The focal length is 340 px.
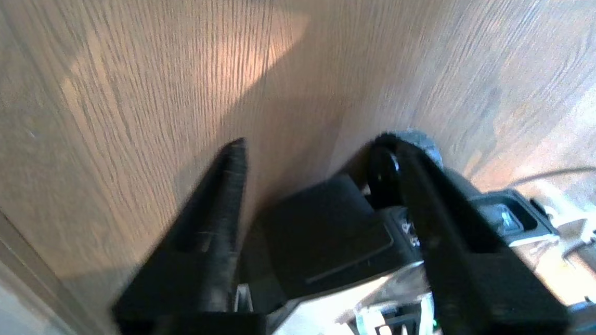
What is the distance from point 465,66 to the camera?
525mm

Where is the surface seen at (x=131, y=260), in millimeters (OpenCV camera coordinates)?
(-320, 179, 643)

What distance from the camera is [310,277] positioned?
1.395 ft

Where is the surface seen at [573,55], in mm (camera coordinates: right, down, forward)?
(463, -189, 574)

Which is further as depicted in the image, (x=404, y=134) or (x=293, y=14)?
(x=404, y=134)

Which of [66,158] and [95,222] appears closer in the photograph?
[66,158]

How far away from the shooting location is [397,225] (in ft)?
1.34

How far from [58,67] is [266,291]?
36.7cm

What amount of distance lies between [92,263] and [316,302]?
17.56 inches

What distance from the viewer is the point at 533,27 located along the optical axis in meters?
0.51

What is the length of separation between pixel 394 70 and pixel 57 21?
0.41 m

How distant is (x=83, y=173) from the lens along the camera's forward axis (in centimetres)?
46.5

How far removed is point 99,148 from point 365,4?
38.4 centimetres

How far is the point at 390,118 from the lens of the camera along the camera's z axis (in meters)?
0.56

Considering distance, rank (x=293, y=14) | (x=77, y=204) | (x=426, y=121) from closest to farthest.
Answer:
(x=293, y=14) < (x=77, y=204) < (x=426, y=121)

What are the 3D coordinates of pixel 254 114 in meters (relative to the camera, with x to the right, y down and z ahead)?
(-0.062, -0.074, 0.477)

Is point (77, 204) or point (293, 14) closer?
point (293, 14)

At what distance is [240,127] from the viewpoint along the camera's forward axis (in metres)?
0.48

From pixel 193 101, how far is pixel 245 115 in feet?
0.24

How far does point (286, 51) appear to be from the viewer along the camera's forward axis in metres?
0.42

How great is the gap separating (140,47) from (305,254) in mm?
324

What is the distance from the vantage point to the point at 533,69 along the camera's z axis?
1.887 ft

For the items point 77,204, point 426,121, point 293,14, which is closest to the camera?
point 293,14
